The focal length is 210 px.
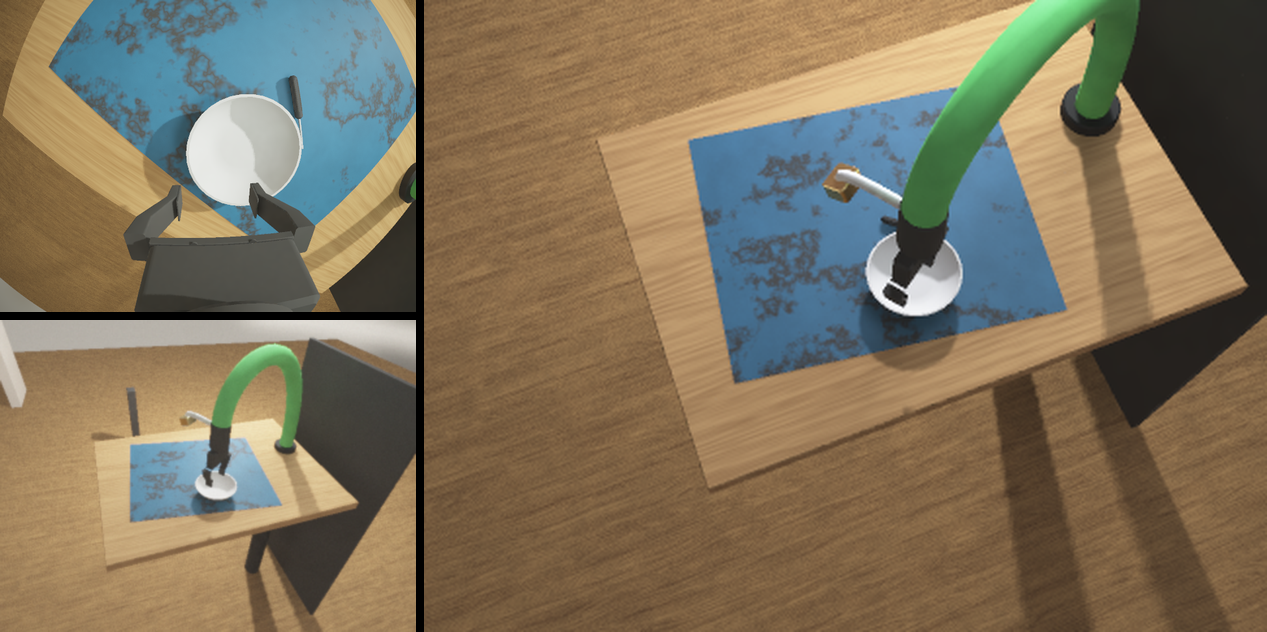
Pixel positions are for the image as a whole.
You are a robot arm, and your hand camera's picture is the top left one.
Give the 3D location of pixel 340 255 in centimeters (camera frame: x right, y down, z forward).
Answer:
(28.7, 21.7, 35.1)

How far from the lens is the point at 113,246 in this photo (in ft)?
4.74

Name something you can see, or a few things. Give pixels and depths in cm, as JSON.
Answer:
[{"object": "screwdriver", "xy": [296, 101], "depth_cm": 22.9}, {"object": "bowl", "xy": [243, 148], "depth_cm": 25.6}]

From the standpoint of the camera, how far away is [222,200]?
248 mm

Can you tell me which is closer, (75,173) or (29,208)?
(75,173)

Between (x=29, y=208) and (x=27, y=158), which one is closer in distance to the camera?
(x=27, y=158)

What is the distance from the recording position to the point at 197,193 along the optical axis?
0.28m

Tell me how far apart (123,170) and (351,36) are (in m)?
0.37

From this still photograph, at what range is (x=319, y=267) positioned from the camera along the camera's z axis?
1.176ft

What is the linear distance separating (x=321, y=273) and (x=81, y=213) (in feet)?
5.13

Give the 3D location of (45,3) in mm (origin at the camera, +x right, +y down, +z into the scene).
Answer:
(-237, -223, 175)

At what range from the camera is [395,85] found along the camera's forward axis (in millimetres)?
227

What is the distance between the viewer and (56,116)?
0.24 meters

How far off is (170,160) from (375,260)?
1.988 ft

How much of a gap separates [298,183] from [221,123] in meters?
0.14

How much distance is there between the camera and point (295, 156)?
23.5 cm

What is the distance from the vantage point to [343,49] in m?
0.21
